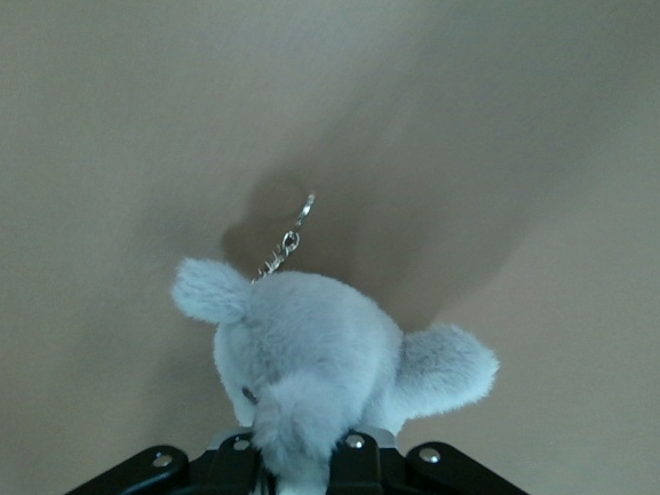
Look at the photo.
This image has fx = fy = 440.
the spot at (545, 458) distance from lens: 0.247 m
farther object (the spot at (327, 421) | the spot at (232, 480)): the spot at (327, 421)
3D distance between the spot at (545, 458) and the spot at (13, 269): 0.290 m
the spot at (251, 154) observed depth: 0.188 m
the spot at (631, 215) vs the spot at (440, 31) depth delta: 0.028 m
